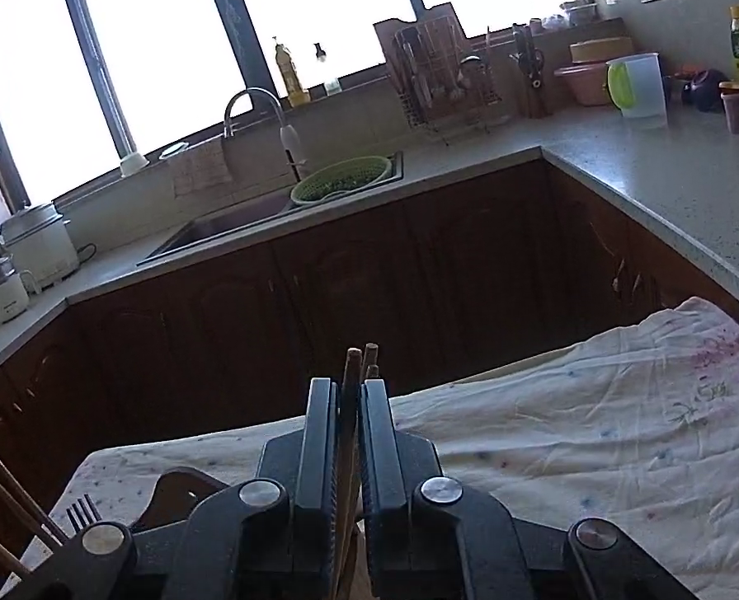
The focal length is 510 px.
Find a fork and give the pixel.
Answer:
(81,513)

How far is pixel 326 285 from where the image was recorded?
1.286 metres

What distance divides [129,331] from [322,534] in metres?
1.491

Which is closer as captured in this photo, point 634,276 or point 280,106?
point 634,276

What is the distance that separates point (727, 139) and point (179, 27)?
1872mm

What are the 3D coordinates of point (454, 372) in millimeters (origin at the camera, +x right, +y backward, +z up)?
(234, -1374, -199)

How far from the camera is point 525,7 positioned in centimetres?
154.7

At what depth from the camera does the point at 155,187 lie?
1774 millimetres

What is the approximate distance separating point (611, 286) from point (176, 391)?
123.3cm

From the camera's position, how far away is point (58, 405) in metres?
1.229

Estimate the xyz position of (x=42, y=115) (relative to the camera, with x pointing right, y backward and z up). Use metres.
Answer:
(-1.465, -1.827, 0.807)

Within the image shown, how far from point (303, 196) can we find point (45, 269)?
101.4 centimetres

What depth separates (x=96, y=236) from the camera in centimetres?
186.2

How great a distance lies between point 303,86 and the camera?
162.6cm

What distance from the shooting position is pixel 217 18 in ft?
5.474

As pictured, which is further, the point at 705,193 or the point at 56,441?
the point at 56,441

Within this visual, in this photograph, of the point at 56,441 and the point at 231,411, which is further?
the point at 231,411

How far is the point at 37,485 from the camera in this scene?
3.483ft
